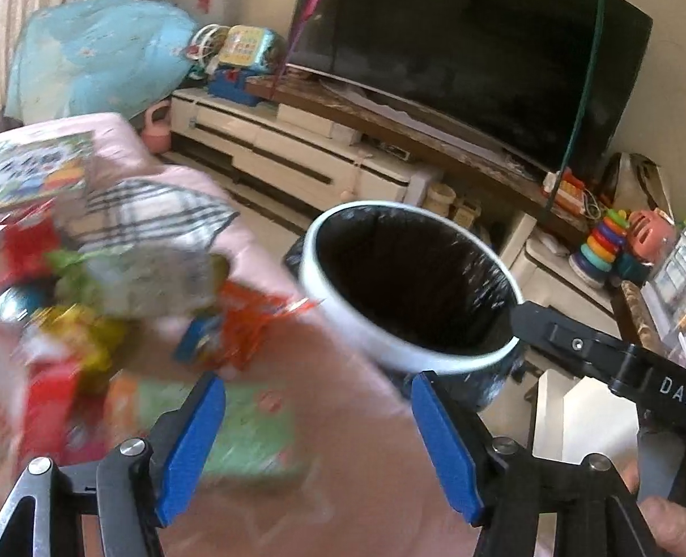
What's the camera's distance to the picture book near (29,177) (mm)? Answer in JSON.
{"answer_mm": 247}
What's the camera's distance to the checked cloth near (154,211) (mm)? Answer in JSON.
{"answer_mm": 294}
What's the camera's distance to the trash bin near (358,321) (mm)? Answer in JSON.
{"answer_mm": 227}
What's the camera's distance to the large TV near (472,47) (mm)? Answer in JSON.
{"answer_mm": 902}
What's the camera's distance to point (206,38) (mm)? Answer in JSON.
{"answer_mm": 1202}
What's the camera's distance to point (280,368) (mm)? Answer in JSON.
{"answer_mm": 208}
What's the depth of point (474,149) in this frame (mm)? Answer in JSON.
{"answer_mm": 1008}
